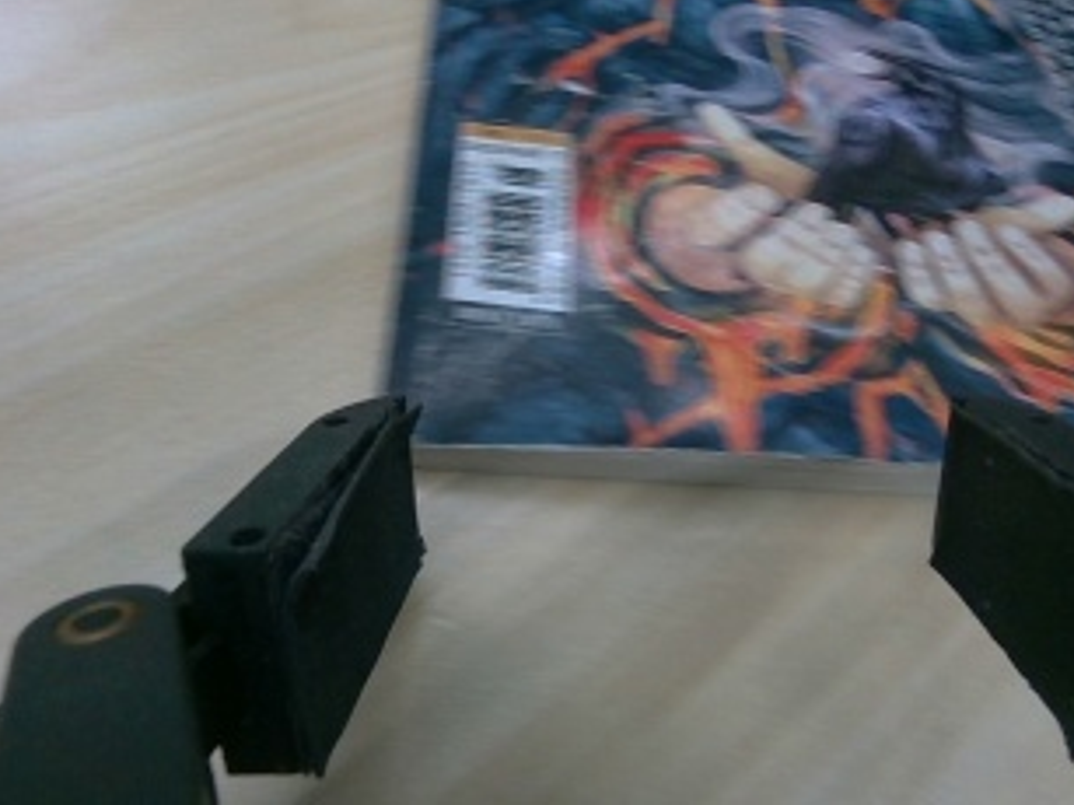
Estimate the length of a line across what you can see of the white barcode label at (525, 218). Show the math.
Actual size ≈ 2.1 cm
Opposite edges: (450, 212), (572, 222)
Size in pixels = √((572 - 450)² + (222 - 212)²) = 122 px
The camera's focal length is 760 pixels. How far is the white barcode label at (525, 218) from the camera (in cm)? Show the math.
Distance from the camera = focal length · actual size / size in pixels = 760 · 2.1 / 122 = 13.1 cm
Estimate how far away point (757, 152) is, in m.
0.152
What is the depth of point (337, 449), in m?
0.076
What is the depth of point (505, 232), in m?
0.128
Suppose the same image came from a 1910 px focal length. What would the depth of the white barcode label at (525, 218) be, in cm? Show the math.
Distance from the camera = focal length · actual size / size in pixels = 1910 · 2.1 / 122 = 32.9 cm
